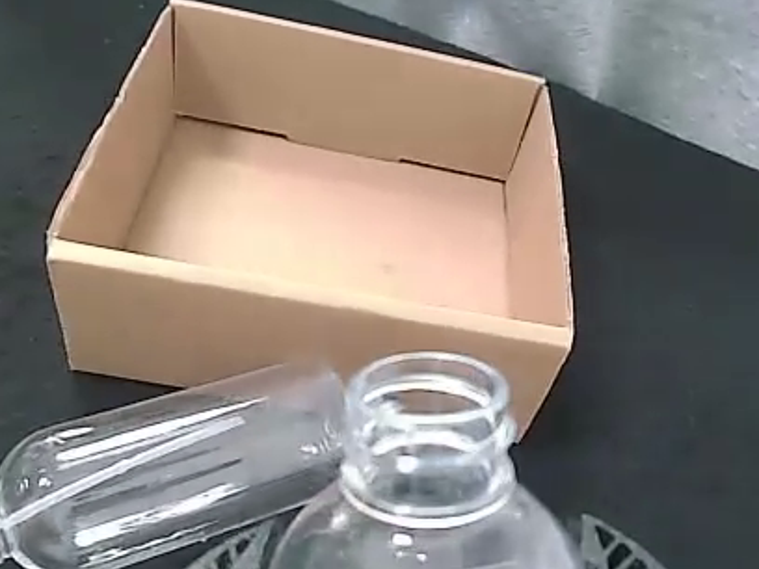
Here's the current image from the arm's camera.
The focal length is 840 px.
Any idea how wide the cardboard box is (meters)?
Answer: 0.153 metres
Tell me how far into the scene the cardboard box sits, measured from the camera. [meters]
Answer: 0.336 metres
